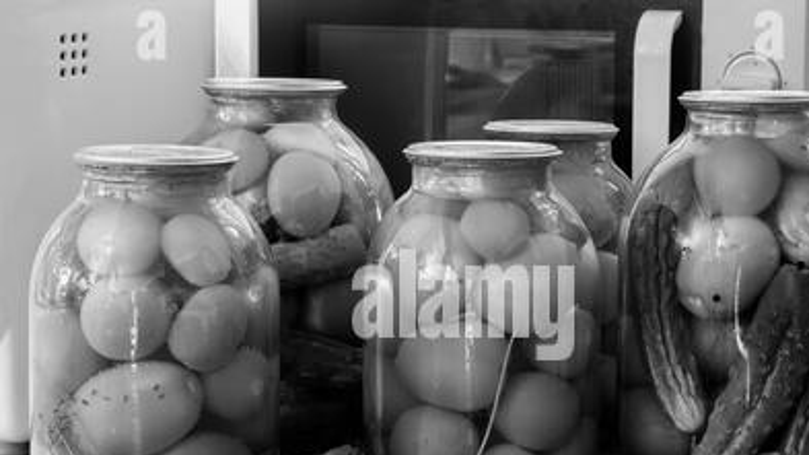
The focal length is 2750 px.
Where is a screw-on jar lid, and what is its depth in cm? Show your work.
Position in the image: (155, 159)
Opposite edges: (75, 157), (237, 159)
Size in the image = √((237 - 75)² + (159 - 157)²) = 162 px
Real size ≈ 9.1 cm
Depth = focal length · real size / size in the image = 2750 · 9.1 / 162 = 154.5 cm
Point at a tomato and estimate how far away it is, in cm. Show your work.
Position in the image: (136, 410)
Opposite edges: (75, 429), (200, 390)
Size in the image = √((200 - 75)² + (429 - 390)²) = 131 px
Real size ≈ 7.3 cm
Depth = focal length · real size / size in the image = 2750 · 7.3 / 131 = 153.2 cm
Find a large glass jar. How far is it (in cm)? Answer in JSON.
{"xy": [754, 313], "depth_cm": 157.8}
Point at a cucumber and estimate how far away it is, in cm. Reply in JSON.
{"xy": [762, 379], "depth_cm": 157.7}
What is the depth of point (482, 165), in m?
1.560
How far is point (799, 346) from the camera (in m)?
1.576
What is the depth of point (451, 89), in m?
1.843
